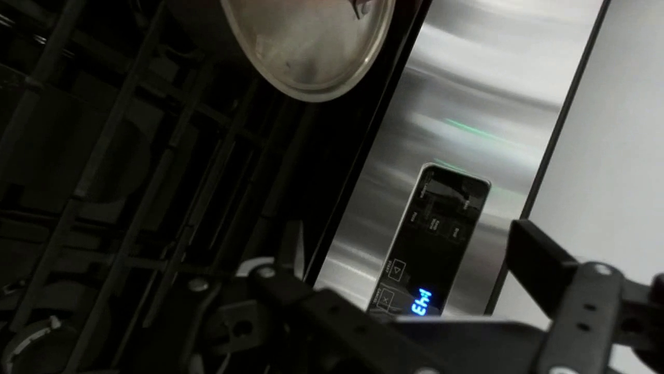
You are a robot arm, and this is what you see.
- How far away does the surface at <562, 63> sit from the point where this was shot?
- Close to 35.7 cm.
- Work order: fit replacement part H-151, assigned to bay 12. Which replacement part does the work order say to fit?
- H-151
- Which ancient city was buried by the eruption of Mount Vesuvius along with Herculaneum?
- Pompeii
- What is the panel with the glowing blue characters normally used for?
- It is used to set an appliance and see its status.
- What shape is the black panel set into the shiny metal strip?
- It is a long rectangle with rounded corners.
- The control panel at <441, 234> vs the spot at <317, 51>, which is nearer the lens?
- The spot at <317, 51> is in front.
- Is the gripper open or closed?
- It is open.
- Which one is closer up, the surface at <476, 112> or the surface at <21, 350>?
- It looks like the surface at <21, 350> is nearer.
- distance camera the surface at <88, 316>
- Roughly 30.9 cm from the viewpoint.
